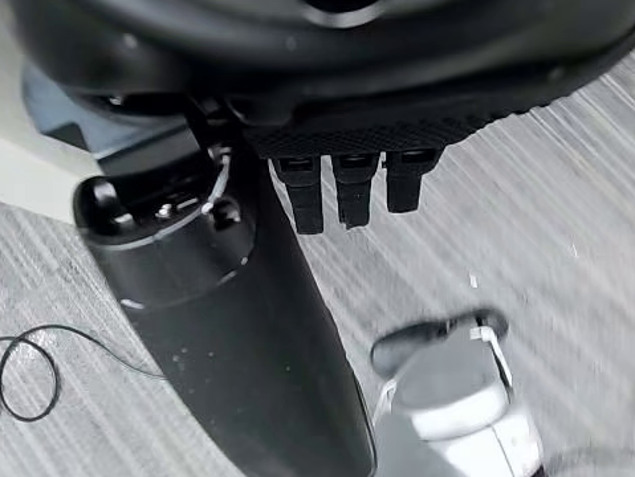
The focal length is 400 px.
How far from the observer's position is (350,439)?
10.3 centimetres

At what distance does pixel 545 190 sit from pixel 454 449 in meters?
0.445

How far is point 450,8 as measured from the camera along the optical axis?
0.045m

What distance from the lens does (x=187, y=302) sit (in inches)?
2.63

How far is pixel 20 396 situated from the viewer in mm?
611

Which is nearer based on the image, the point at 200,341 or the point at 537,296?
the point at 200,341

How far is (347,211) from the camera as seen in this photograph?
0.560ft

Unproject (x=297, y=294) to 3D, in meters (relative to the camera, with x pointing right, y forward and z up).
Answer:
(-0.004, 0.082, -0.012)

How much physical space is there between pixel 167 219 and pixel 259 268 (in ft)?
0.059

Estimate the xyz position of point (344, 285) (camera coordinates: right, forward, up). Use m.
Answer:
(0.039, 0.588, -0.069)

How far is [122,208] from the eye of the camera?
2.58 inches

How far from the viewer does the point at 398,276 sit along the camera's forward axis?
0.585 m

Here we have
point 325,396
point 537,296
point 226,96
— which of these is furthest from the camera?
point 537,296

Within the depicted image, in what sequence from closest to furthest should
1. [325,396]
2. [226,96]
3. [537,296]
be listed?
[226,96] < [325,396] < [537,296]

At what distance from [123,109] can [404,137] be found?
0.150ft

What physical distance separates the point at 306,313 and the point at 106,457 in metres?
0.678

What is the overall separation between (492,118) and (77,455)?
750 millimetres

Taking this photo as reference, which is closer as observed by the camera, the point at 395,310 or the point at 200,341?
the point at 200,341

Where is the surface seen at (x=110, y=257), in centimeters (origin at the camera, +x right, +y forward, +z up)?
(-3.3, 6.2, -0.3)

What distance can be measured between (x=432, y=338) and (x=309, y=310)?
517 millimetres

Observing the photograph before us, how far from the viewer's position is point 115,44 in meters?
0.048

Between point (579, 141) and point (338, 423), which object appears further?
point (579, 141)

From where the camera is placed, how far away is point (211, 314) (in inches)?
2.70
